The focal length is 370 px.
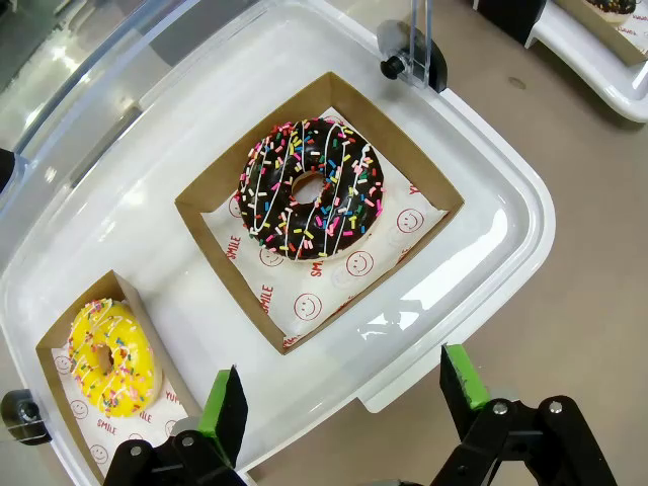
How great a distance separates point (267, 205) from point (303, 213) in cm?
2.3

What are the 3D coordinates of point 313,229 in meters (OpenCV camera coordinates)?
(-0.006, -0.011, 0.211)

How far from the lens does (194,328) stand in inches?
10.13

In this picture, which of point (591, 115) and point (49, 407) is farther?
point (49, 407)

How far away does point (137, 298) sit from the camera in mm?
259

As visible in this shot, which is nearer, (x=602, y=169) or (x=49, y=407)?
(x=602, y=169)

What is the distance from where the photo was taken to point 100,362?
9.25 inches

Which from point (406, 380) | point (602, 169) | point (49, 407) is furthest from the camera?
point (49, 407)

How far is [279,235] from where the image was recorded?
0.215 meters

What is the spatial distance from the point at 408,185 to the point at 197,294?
0.558 feet

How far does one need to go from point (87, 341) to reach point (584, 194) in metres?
0.396

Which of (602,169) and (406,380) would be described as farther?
(602,169)

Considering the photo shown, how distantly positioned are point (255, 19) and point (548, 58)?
26.0 centimetres

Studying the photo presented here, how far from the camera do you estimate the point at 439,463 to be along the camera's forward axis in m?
0.219

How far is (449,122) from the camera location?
0.226 m

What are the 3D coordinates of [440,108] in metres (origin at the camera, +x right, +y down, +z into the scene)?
(0.080, -0.094, 0.228)

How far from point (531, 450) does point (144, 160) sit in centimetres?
32.7

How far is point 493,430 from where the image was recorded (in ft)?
0.264

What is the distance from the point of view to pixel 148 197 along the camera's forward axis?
0.281m

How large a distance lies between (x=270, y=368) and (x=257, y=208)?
0.110 metres

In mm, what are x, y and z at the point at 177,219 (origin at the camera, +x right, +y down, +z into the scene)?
(-114, -23, 273)

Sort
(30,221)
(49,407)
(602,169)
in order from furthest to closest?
(30,221), (49,407), (602,169)

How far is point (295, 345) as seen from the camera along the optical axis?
0.721 feet
